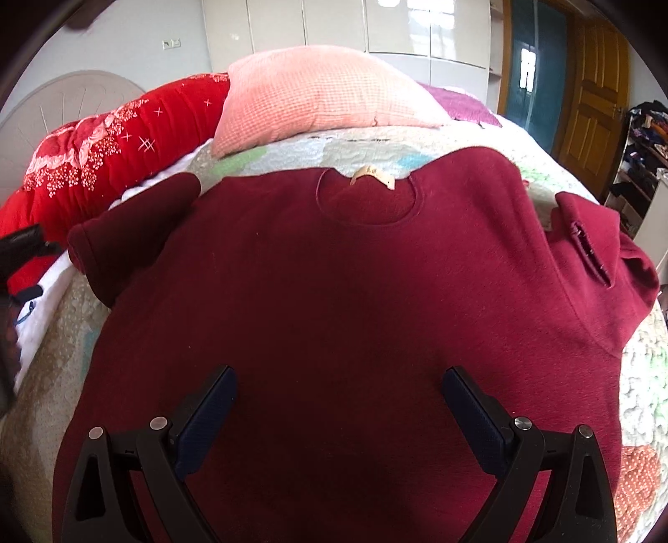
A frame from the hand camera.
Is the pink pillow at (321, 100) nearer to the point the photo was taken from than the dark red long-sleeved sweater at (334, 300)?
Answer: No.
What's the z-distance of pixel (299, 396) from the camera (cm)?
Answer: The camera is 11 cm from pixel (299, 396).
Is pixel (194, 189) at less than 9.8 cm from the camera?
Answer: No.
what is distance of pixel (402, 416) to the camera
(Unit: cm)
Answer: Roughly 10 cm from the viewpoint.
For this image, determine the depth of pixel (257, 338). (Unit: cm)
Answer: Depth: 13 cm.
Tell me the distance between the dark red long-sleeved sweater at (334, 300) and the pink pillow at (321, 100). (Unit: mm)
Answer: Straight line: 353 mm.
